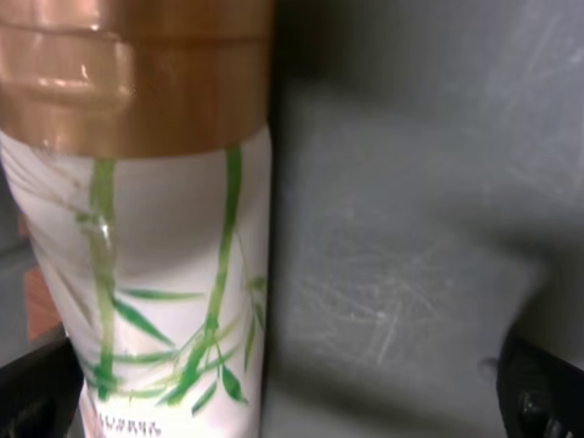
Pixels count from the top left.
How far into the scene is the point at (x=397, y=102), counting from the camera in cm? Format: JSON
=> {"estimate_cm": 8.4}
Distance of the point at (x=179, y=95) from the lens in cm? Format: JSON
=> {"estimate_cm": 6.2}
With the point at (x=144, y=142) as zero, what's the depth of the point at (x=507, y=403) in cm? Format: JSON
=> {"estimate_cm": 2.7}
Estimate the distance between the camera and the point at (x=106, y=269). Answer in cm. Format: JSON
=> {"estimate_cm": 7.1}
Where along the depth axis is the point at (x=400, y=95), counting from the camera in cm? Format: JSON
=> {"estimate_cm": 8.4}
Tell me the distance between the camera and the point at (x=481, y=243). Answer in cm. Format: JSON
=> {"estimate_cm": 9.1}
Measure how far the point at (x=144, y=142) and the point at (x=106, y=269) are from each other. Answer in cm. Format: JSON
=> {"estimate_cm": 2.5}
